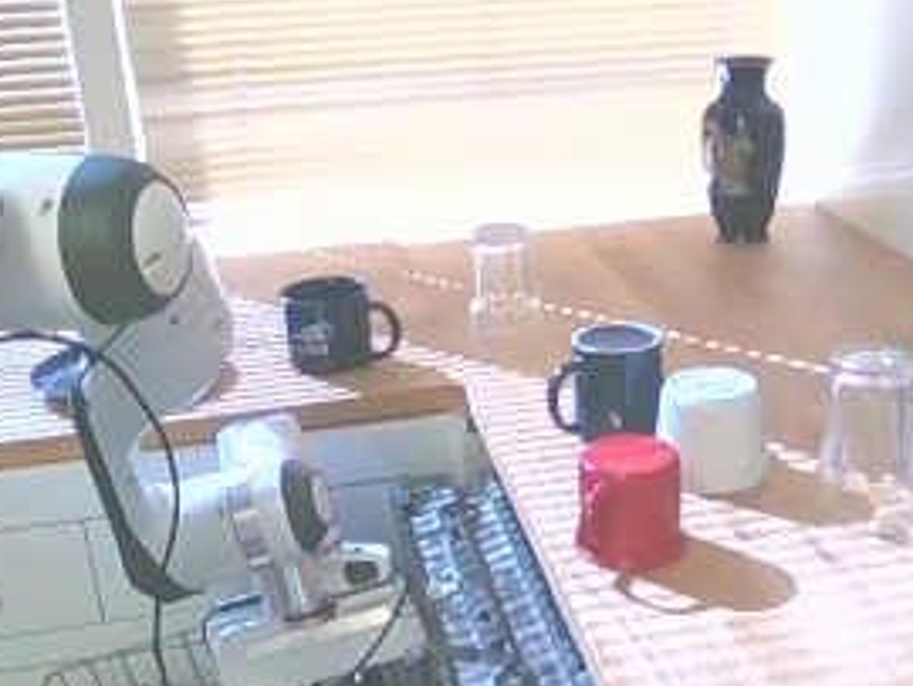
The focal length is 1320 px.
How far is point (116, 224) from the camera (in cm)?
75.3
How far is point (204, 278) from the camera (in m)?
0.932
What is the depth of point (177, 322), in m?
0.923
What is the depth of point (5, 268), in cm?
76.7
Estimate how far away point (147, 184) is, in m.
0.772
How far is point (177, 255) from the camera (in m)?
0.786
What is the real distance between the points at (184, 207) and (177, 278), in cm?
4.4
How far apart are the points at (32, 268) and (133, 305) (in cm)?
6.0
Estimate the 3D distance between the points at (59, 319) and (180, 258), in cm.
8.2
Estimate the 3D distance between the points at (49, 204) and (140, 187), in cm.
5.2
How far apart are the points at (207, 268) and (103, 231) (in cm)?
18.5
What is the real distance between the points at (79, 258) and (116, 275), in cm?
2.3
